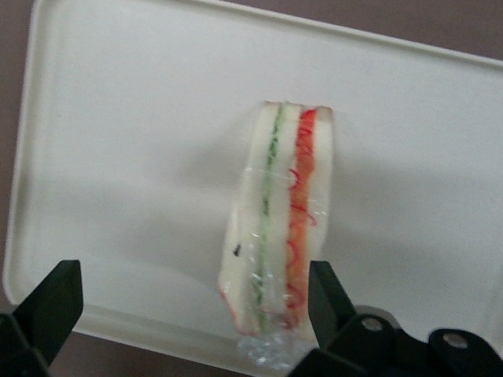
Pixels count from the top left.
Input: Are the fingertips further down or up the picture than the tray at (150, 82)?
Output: down
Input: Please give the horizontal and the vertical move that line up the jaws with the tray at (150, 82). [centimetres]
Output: left by 4.2 cm; up by 7.6 cm
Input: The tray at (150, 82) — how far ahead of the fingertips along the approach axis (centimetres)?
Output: 12.5 cm
